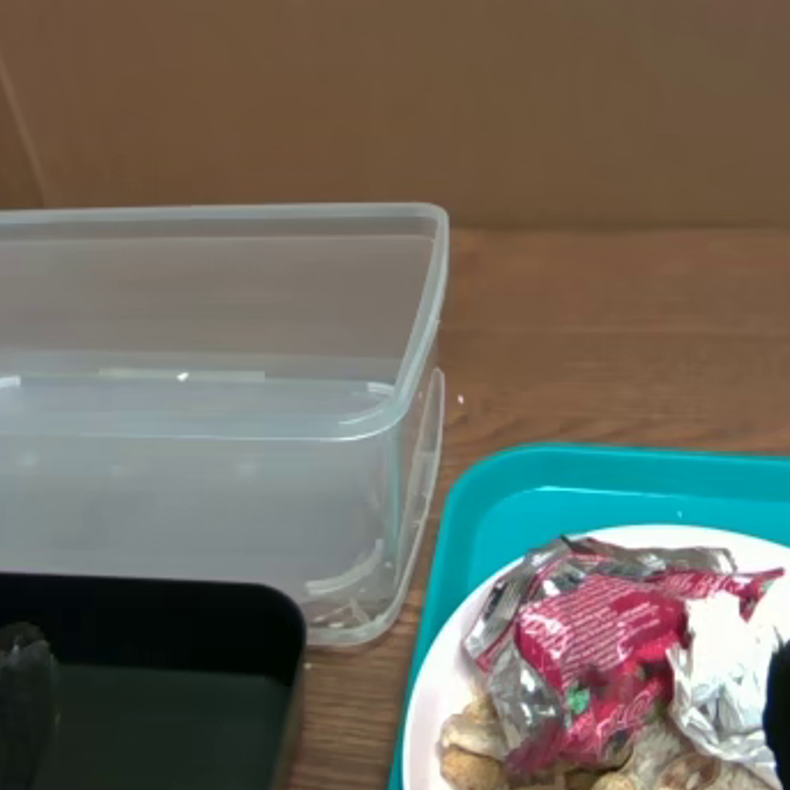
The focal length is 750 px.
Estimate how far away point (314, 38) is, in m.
0.559
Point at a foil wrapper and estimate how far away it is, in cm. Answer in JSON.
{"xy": [599, 611], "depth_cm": 20.4}
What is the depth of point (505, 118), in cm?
56.7
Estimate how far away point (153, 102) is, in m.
0.612
